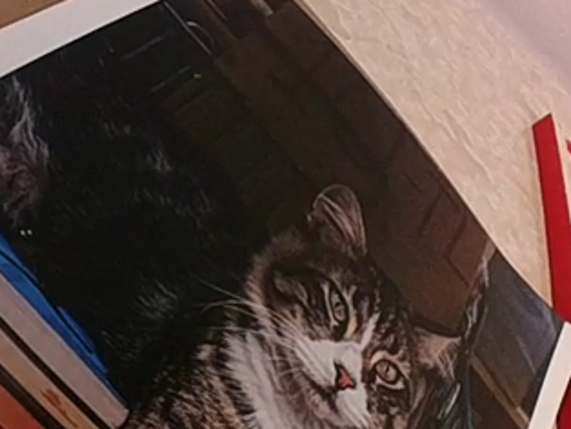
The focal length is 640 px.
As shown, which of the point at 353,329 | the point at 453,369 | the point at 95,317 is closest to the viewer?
the point at 95,317

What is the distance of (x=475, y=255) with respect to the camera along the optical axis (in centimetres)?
32.8

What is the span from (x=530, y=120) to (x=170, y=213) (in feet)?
1.173

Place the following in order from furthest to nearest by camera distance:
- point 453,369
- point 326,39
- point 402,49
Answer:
1. point 402,49
2. point 326,39
3. point 453,369

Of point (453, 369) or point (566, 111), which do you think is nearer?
point (453, 369)

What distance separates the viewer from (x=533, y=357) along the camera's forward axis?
1.050 ft

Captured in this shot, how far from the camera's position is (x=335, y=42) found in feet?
1.094

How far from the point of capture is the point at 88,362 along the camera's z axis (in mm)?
176

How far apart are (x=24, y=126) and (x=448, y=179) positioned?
9.36 inches

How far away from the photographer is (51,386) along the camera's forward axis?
6.52 inches

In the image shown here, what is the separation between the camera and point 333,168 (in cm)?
28.5

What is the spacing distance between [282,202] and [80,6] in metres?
0.112

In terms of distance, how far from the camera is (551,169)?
17.14 inches

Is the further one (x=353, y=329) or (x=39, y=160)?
(x=353, y=329)

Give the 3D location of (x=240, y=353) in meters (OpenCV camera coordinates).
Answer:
(-0.014, 0.046, 0.211)

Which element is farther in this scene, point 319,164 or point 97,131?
point 319,164

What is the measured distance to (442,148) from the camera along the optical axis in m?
0.366

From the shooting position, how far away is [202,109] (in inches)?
9.85

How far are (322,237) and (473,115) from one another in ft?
0.663

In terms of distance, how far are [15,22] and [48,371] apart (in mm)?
126

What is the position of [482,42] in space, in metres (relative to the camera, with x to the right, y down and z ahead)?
(0.160, -0.135, 0.487)

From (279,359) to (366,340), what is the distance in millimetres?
46

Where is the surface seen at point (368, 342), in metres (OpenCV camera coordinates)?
(0.033, 0.051, 0.252)
